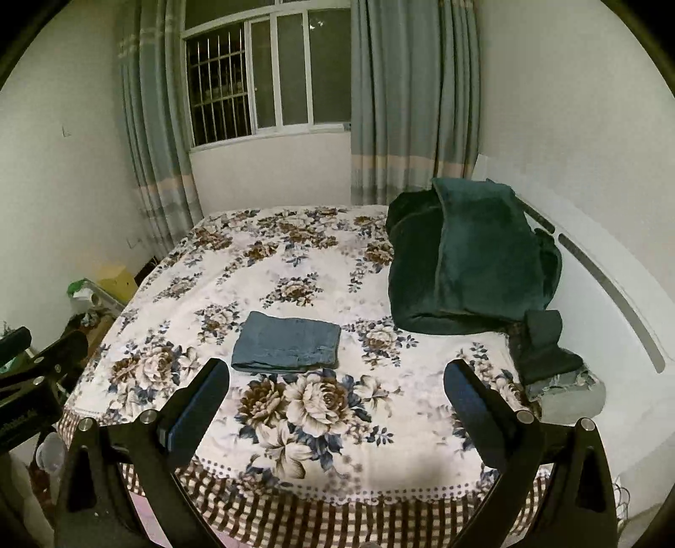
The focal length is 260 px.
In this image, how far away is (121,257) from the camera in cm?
167.1

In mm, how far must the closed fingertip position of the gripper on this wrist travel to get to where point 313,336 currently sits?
697

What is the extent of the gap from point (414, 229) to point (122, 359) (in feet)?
4.09

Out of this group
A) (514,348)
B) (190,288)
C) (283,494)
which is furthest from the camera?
(190,288)

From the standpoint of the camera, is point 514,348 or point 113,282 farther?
point 113,282

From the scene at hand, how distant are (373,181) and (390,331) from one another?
1.23 m

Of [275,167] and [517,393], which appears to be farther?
[275,167]

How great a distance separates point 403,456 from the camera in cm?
51.5

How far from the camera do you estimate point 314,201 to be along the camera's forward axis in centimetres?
189.6

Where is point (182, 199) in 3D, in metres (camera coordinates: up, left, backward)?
(0.704, 1.257, -1.779)

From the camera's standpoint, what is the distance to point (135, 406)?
1.862 ft

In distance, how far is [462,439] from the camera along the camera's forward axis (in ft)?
1.73

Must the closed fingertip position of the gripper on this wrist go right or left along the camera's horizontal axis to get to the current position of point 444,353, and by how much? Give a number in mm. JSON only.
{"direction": "right", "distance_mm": 346}

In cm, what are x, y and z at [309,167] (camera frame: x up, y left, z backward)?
(85.1, 19.3, -174.3)

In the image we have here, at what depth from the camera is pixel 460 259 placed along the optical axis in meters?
0.76

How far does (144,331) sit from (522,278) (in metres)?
1.41

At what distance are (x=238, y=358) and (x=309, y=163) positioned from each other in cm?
148.8

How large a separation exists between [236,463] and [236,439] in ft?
0.23

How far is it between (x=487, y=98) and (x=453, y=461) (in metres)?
1.96

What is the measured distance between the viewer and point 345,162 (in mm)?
1702

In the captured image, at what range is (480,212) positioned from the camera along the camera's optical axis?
817 millimetres

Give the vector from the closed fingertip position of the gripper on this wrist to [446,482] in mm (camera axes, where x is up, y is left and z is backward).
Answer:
(-435, -263, -312)

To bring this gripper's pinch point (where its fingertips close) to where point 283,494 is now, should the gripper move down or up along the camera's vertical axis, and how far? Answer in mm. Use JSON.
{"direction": "down", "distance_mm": 444}

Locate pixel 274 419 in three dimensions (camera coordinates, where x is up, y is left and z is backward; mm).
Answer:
(-355, 164, -606)

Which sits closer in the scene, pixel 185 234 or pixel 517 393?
pixel 517 393

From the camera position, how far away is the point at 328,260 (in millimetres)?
1165

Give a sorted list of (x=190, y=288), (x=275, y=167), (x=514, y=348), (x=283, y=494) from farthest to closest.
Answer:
(x=275, y=167) > (x=190, y=288) > (x=514, y=348) > (x=283, y=494)
